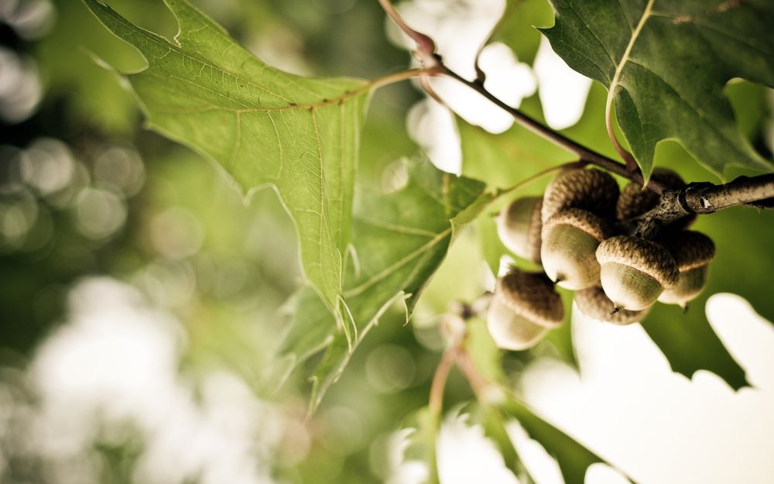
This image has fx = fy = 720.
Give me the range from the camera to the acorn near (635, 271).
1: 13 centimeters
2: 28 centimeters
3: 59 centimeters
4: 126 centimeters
1
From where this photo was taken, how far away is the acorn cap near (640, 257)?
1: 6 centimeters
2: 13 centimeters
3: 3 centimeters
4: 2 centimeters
2
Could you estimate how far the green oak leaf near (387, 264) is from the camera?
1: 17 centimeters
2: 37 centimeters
1
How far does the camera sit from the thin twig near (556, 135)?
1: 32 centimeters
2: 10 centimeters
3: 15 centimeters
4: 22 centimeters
3
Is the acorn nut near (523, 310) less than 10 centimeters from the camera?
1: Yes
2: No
2
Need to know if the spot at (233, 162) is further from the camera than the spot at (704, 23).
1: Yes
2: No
1
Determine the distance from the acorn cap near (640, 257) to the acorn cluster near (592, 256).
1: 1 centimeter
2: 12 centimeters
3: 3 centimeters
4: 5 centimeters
1
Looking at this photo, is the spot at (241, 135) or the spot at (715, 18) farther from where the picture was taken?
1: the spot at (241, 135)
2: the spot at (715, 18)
1
